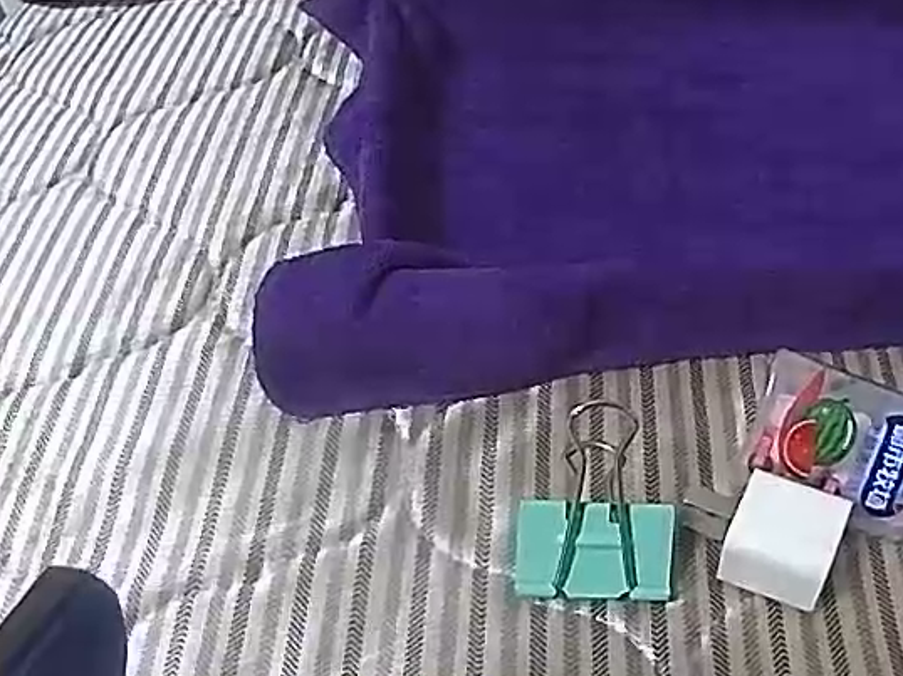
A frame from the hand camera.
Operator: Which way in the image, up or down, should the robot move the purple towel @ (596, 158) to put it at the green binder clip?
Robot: down
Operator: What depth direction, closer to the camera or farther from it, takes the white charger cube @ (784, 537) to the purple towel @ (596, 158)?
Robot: farther
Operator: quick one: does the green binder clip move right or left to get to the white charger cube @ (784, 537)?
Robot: right
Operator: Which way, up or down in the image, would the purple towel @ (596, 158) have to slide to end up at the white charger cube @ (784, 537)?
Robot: down
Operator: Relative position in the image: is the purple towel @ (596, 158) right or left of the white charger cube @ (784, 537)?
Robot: left
